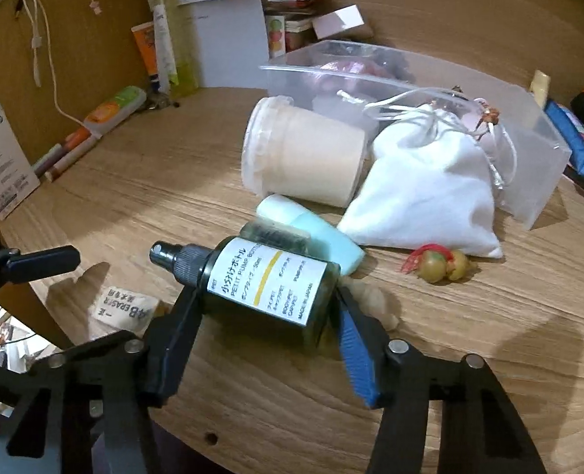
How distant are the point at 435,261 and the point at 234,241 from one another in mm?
103

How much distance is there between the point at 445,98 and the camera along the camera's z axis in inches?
5.61

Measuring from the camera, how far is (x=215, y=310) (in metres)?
0.111

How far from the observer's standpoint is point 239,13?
10.58 inches

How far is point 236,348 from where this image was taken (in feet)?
0.400

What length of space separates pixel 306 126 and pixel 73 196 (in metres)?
0.237

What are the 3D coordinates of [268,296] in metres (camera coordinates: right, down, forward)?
(-0.009, 0.022, 0.101)

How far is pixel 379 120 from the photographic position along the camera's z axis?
15.1cm

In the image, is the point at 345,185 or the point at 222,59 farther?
the point at 222,59

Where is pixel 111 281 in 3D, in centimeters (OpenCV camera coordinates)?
(-11.4, 3.0, 14.6)

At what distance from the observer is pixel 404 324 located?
0.417ft

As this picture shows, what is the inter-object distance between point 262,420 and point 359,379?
53mm

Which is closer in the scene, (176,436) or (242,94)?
(176,436)

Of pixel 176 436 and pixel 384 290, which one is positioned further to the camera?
pixel 384 290

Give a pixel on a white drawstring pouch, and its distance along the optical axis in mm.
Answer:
(428,188), 125 mm

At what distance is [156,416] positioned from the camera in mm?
96

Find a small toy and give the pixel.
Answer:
(442, 266)

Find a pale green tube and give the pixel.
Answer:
(313, 232)

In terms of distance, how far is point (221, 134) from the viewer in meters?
0.261

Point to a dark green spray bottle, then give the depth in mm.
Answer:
[264,286], 102 mm

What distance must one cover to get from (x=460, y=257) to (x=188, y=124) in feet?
0.980
